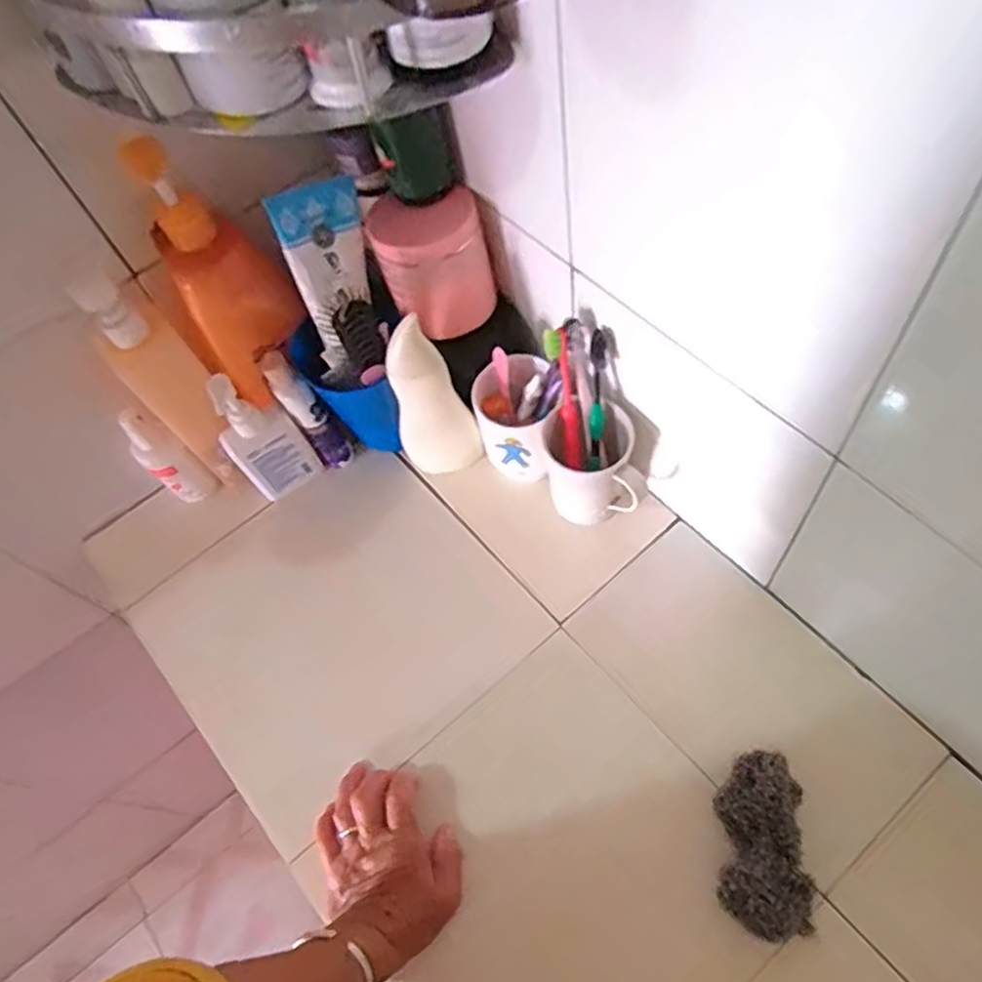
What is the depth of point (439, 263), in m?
0.558
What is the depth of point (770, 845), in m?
0.505
